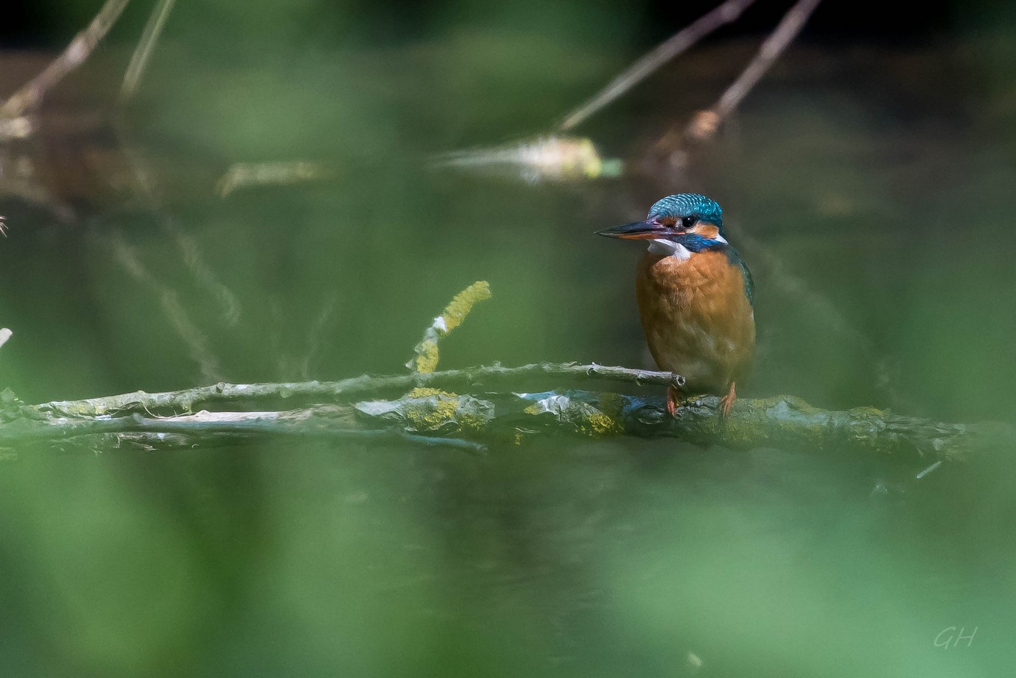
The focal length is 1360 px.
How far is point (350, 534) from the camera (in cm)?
40.0
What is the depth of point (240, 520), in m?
0.383
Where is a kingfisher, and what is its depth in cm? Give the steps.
Position in the image: (693, 297)
Opposite edges: (671, 195), (724, 415)
Apparent size = √((724 - 671)² + (415 - 195)²) = 226 px
Actual size ≈ 12.5 cm
Distance = focal length · actual size / apparent size = 1360 · 12.5 / 226 = 75.2 cm
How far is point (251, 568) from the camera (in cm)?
37.6
